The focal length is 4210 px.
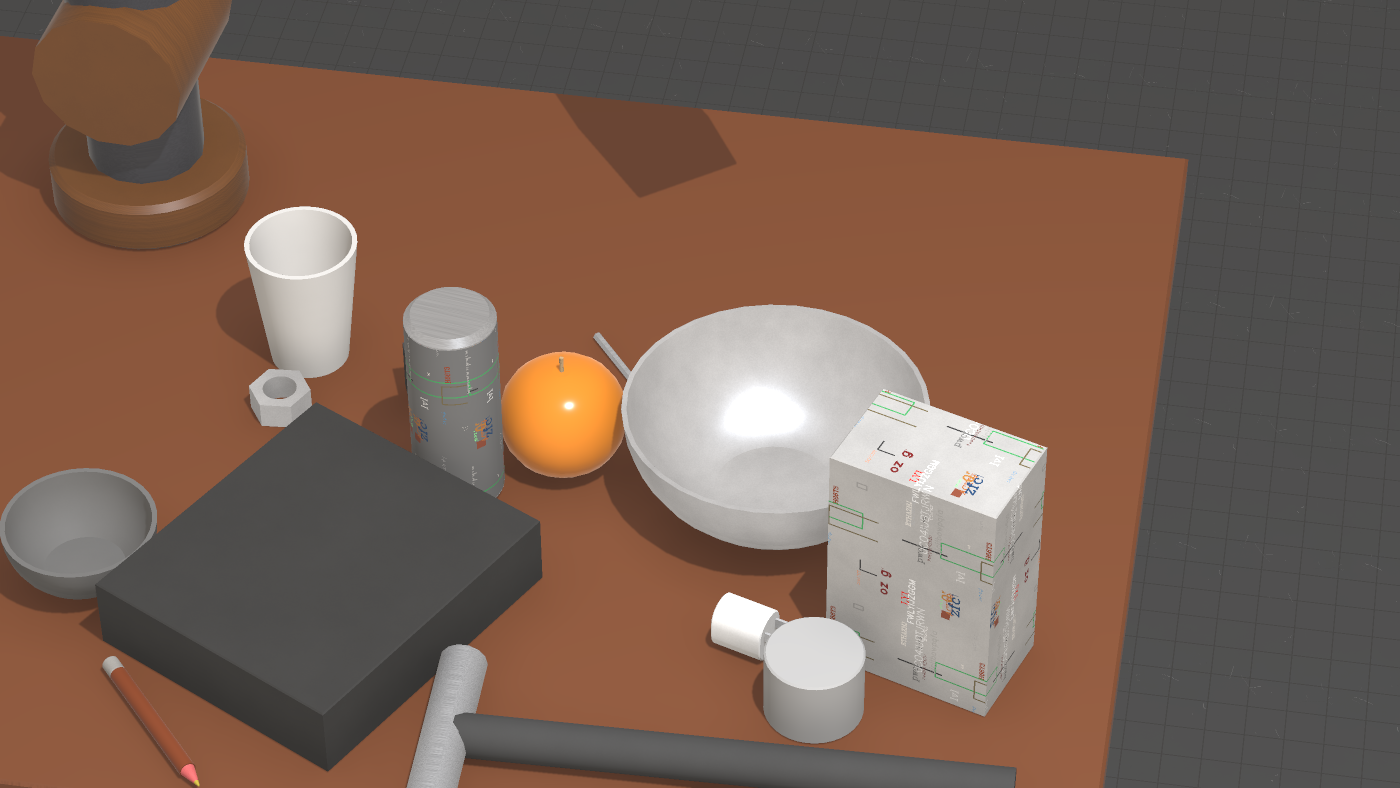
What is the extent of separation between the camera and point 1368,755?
327.3 cm

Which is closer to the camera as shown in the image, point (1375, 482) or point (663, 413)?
point (663, 413)

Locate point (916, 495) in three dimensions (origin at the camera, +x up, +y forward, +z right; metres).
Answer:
(-0.054, 2.241, 0.115)

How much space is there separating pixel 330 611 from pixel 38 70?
1.432 feet

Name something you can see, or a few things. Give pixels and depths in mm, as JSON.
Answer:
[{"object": "can", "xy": [455, 385], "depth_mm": 2375}, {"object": "box", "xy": [320, 584], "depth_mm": 2338}]

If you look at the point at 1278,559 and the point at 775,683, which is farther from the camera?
the point at 1278,559

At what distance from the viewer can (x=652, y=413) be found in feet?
8.05

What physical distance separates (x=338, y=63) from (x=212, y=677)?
1.68 metres

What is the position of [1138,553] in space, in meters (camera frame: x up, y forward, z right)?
(-0.130, 3.439, 0.358)

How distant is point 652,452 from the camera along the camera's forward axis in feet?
8.01

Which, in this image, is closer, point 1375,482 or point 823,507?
point 823,507

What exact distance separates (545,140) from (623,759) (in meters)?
0.56

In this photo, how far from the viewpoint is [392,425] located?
2502 millimetres

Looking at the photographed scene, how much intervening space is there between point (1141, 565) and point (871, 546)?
117.6 centimetres

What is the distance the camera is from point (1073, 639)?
93.25 inches

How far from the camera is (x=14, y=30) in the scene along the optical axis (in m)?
3.96

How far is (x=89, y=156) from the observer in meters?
2.63

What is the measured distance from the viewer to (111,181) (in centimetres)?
261.7
